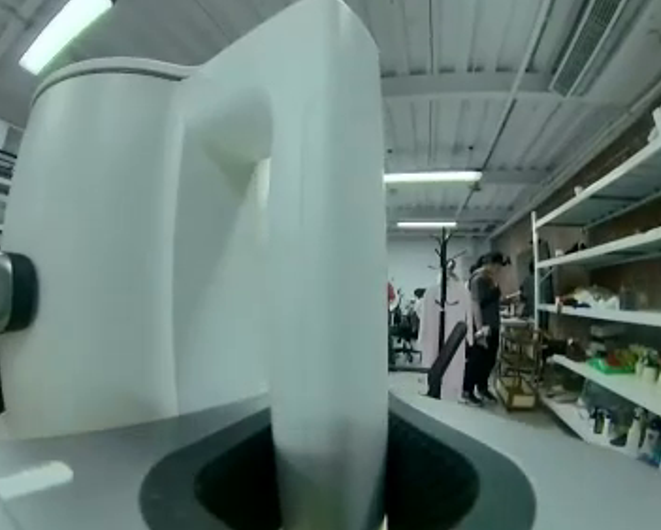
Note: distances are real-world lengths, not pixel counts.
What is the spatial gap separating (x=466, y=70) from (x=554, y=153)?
2031 mm

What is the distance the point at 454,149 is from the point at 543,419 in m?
3.15

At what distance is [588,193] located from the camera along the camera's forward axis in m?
1.62

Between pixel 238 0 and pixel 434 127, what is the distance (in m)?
2.28

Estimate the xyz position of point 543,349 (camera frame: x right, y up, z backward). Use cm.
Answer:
(205.6, -84.0, -230.6)

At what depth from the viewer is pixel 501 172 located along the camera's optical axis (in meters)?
3.60

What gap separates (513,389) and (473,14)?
336.2cm

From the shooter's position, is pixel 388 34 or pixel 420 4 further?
pixel 388 34

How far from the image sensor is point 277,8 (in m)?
1.53

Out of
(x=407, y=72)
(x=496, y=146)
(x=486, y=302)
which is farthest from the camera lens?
(x=496, y=146)

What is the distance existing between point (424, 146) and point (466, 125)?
63.7 cm

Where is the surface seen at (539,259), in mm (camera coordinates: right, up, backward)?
(2218, 51, -2598)

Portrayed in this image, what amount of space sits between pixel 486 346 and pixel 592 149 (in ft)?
7.60

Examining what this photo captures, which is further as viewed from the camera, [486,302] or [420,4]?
[486,302]

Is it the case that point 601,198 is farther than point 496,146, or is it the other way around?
point 496,146

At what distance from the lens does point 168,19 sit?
1.54 m

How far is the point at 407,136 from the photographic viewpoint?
3.11 meters

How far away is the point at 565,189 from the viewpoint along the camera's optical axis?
2.91 meters

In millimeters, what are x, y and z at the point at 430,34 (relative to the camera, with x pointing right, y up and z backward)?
(707, 1670, -1651)

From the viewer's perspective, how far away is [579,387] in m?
1.92

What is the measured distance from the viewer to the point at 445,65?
6.293 feet

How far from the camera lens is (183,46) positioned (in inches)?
71.70

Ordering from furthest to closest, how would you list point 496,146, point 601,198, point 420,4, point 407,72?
1. point 496,146
2. point 407,72
3. point 601,198
4. point 420,4
